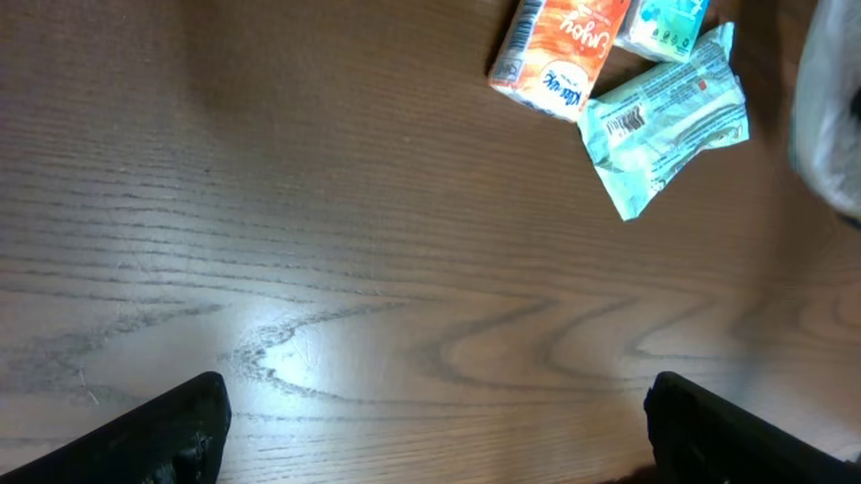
* **fingertips to the orange packet at <563, 31> (cm):** 19.8
* **gripper-frame offset to the teal packet at <674, 114> (cm):** right: 14.8, then up: 2.6, then forward: 20.3
